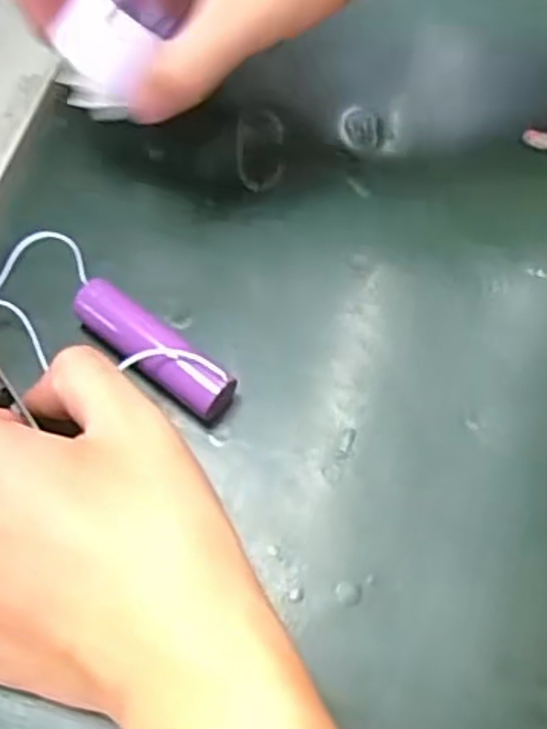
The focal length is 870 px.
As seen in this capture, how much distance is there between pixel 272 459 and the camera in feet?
1.005

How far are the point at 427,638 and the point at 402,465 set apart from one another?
0.059 meters

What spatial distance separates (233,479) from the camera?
0.302 metres

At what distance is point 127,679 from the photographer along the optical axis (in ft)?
0.760

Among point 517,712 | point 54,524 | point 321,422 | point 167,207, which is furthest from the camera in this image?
point 167,207

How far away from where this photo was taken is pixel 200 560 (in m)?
0.243

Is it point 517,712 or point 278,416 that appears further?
point 278,416

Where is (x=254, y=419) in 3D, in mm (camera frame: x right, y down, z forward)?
(-7, 20, 312)

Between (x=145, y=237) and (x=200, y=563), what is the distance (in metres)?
0.146

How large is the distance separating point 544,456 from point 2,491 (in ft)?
0.610

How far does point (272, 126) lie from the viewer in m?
0.365

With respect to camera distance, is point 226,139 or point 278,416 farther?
point 226,139

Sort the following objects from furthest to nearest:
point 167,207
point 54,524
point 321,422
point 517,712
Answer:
point 167,207, point 321,422, point 517,712, point 54,524

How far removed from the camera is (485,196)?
360 mm

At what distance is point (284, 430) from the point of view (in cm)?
31.2

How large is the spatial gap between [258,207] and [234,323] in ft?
0.177

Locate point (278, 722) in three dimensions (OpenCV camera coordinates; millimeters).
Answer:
(1, 93, 225)

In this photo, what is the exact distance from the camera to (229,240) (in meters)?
0.342

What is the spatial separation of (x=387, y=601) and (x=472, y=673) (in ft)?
0.112

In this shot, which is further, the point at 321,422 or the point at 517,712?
the point at 321,422

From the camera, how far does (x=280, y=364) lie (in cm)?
32.1

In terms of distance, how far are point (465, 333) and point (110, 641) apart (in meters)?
0.174

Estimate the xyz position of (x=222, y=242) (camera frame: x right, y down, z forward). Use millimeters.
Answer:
(-20, -48, 342)
